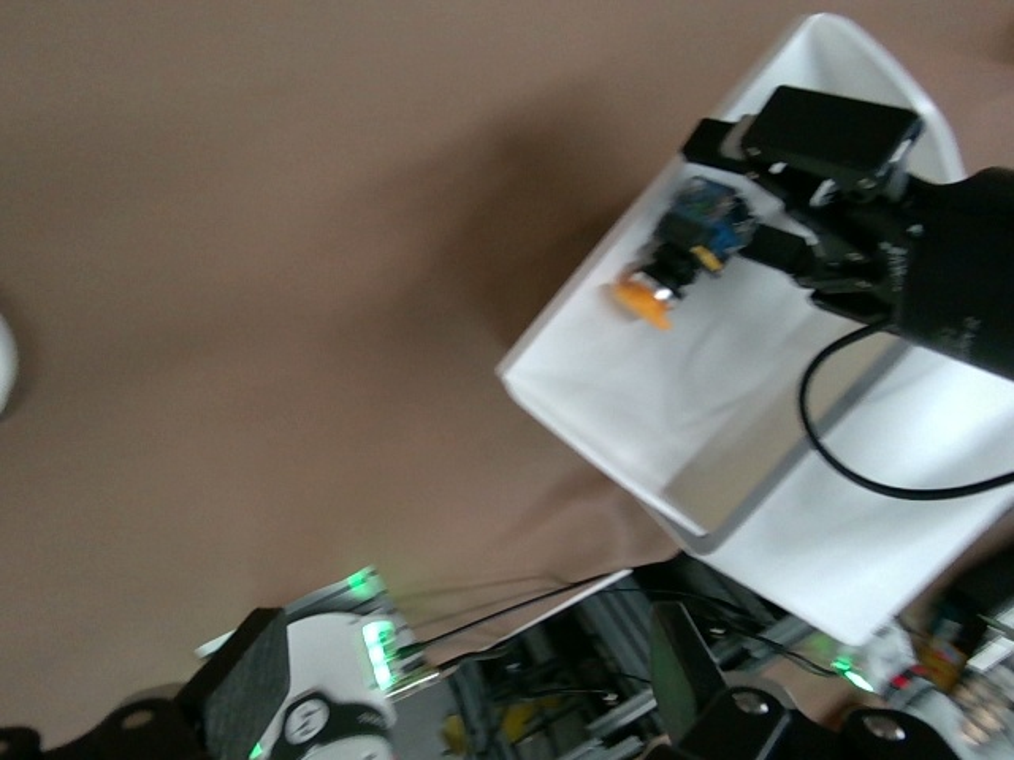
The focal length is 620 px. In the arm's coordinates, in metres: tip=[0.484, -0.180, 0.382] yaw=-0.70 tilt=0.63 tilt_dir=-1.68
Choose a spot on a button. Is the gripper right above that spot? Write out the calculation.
Button: at (680, 262)
Going straight down, the gripper lands at: (300, 205)
Error right in the picture ≈ 0.188 m
Error up in the picture ≈ 0.002 m
Picture right, in the arm's axes = (cos(yaw), sin(yaw)) = (cos(-0.70), sin(-0.70)) = (0.765, -0.644)
Picture up, in the arm's axes = (-sin(yaw), cos(yaw)) = (0.644, 0.765)
Move = error right · picture right + error up · picture up = 0.188 · (0.765, -0.644) + 0.002 · (0.644, 0.765) = (0.145, -0.120) m
New position = tip + move = (0.484, -0.180) + (0.145, -0.120) = (0.629, -0.300) m
Length of the move = √(0.145² + (-0.120)²) = 0.188 m
Lined up (within 0.02 m)? 0.188 ≥ 0.02, so no
